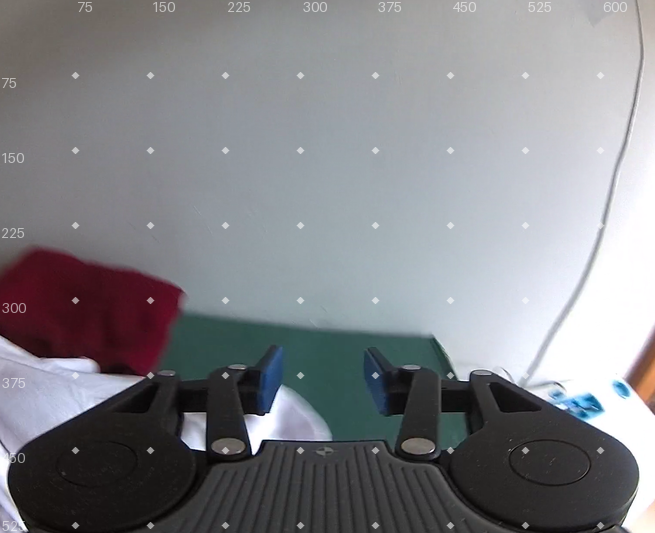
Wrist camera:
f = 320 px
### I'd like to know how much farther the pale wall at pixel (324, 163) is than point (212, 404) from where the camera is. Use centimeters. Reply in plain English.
The gap is 35.2 cm.

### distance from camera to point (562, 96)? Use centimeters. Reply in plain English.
37.6 cm or so.

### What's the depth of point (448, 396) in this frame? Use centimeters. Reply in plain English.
Its depth is about 8.3 cm.

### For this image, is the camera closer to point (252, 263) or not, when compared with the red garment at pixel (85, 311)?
No.

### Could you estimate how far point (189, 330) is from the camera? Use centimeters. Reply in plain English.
About 45.7 cm.

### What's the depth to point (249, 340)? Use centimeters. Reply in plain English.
Somewhere near 46.4 cm.

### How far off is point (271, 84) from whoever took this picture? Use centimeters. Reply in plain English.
Approximately 37.7 cm.

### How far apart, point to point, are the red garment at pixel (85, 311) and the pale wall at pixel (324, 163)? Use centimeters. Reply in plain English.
Roughly 37.2 cm in a straight line.

